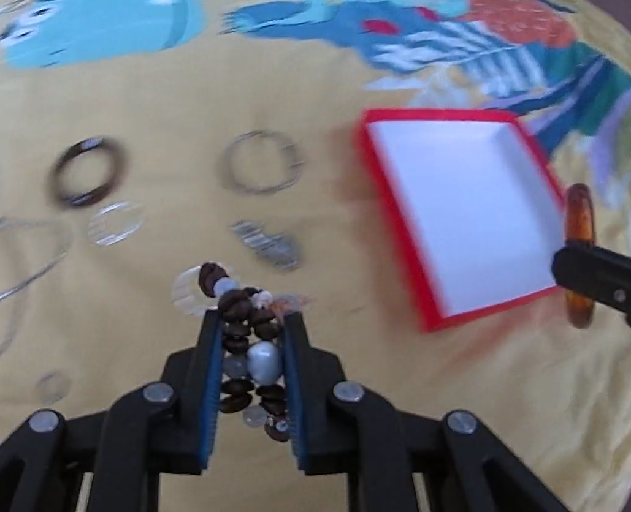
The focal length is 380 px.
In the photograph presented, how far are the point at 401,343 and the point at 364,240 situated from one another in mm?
90

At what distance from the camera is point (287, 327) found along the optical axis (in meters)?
0.109

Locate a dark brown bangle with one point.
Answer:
[91,178]

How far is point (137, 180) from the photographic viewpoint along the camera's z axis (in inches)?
11.76

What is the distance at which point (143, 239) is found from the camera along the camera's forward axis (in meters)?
0.274

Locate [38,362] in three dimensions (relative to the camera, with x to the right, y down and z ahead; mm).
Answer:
(-189, 81, 204)

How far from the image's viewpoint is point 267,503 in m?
0.198

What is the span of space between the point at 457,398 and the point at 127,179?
1.071 ft

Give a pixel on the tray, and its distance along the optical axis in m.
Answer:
(462,227), 0.334 m

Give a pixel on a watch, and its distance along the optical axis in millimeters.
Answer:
(268, 242), 297 millimeters

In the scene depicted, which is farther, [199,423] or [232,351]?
[232,351]

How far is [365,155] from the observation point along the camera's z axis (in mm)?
344

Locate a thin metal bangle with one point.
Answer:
(262, 172)

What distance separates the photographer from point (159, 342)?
23.7cm

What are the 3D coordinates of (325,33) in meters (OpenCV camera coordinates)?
(0.023, -0.303, 0.455)

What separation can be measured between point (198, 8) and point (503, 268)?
21.12 inches

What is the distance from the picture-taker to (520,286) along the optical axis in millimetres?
317

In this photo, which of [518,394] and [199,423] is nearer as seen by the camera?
[199,423]

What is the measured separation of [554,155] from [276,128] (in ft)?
1.200

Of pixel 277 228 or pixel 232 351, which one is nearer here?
pixel 232 351

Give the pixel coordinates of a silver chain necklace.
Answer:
(14, 294)

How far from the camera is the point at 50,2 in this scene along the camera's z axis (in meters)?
0.447
